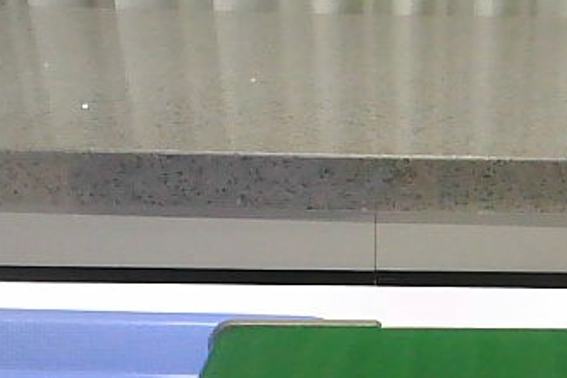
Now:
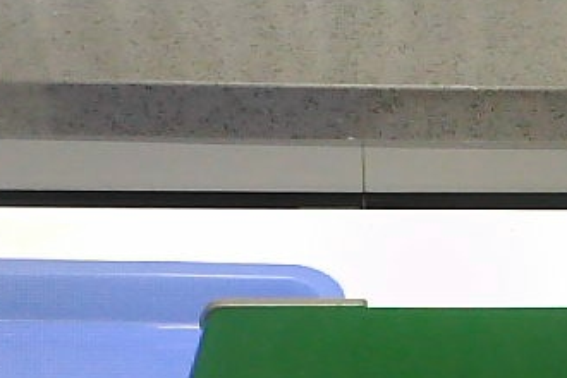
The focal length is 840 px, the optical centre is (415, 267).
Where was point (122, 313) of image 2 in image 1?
[126, 363]
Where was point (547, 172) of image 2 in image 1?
[558, 248]
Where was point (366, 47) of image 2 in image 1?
[381, 131]
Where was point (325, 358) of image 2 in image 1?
[337, 367]
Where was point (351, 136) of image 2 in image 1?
[364, 207]
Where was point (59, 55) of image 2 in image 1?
[86, 134]
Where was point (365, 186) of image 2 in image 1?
[377, 264]
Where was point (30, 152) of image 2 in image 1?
[47, 224]
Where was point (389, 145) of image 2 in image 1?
[402, 218]
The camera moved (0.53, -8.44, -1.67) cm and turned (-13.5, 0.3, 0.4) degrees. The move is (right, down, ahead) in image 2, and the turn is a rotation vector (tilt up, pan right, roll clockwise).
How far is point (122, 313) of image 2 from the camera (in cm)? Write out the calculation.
Match in image 1: (126, 363)
Lens distortion: small
Without the rotation = (126, 363) rotated by (13.5, -0.3, -0.4) degrees = (121, 166)
Disparity in y = 166 - 313 = -147 px
Pixels from centre = 166 - 267 = -101 px
Depth = (focal length * move down - pixels from centre * move ahead) / disparity = (840 * (-8.44) - (-101) * (-1.67)) / (-147) = (-7089.6 - 168.67) / (-147) = -7258.27 / (-147) = 49.4 cm
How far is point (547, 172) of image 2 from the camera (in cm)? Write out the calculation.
Match in image 1: (558, 248)
Lens distortion: small
Without the rotation = (558, 248) rotated by (13.5, -0.3, -0.4) degrees = (557, 44)
Disparity in y = 44 - 172 = -128 px
Pixels from centre = 44 - 267 = -223 px
Depth = (focal length * move down - pixels from centre * move ahead) / disparity = (840 * (-8.44) - (-223) * (-1.67)) / (-128) = (-7089.6 - 372.41) / (-128) = -7462.01 / (-128) = 58.3 cm
